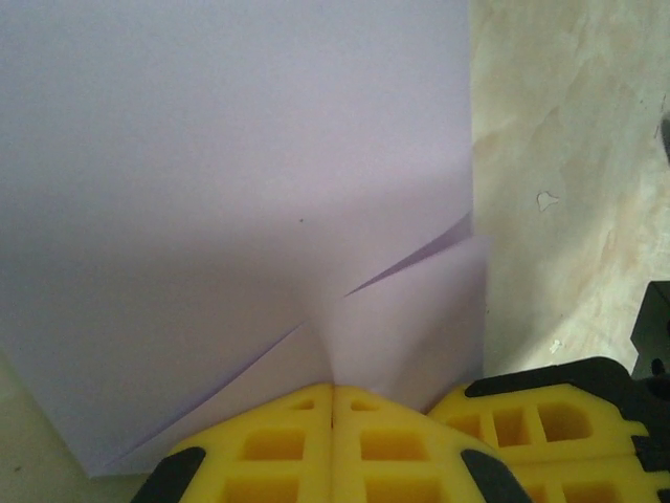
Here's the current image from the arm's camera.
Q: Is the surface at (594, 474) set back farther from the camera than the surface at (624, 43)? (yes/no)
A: No.
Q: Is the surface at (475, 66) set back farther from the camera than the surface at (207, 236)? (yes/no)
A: Yes.
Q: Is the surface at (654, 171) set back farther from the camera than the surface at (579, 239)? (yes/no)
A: Yes.
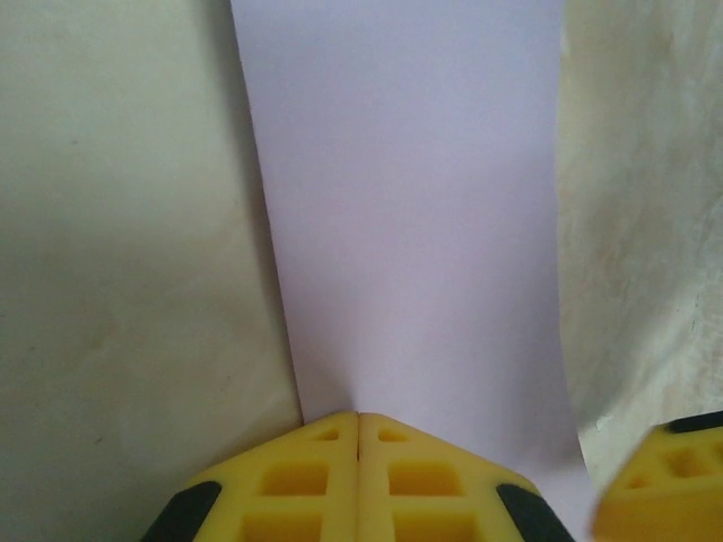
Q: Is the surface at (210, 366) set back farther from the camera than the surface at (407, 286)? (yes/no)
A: No.
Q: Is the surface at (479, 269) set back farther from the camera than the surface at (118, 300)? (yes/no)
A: Yes.
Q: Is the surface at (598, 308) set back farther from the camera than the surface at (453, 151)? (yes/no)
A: Yes.
